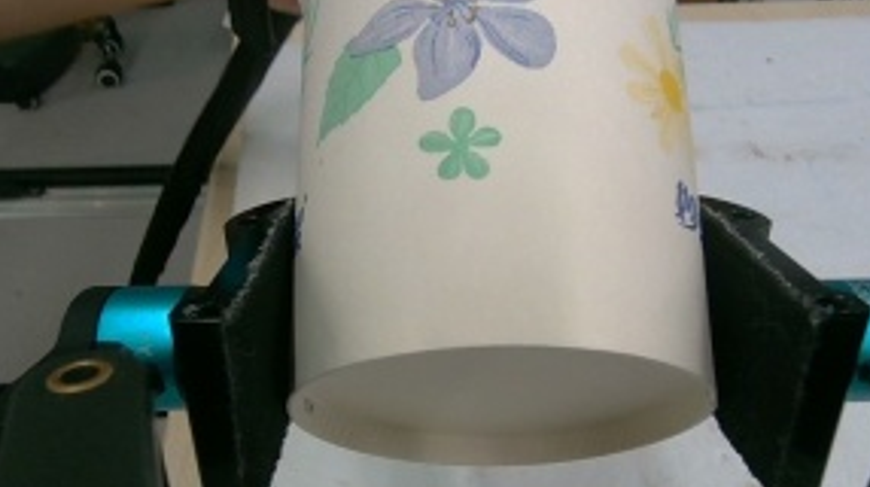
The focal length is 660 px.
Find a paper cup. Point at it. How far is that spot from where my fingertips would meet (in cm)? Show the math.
Where the fingertips would meet: pixel (489, 320), depth ≈ 11.2 cm
Paper cup: pixel (503, 345), depth ≈ 7.2 cm
Forward = object depth − fingertip depth = 7.2 − 11.2 = -4.0 cm
Right of the fingertips ≈ -0.2 cm
Down from the fingertips ≈ 0.0 cm
Straight-line distance = √(forward² + right² + down²) = √((-4.0)² + (-0.2)² + 0.0²) = 4.0 cm
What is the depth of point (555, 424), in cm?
9.9
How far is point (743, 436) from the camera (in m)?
0.088
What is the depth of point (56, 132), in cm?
168.6
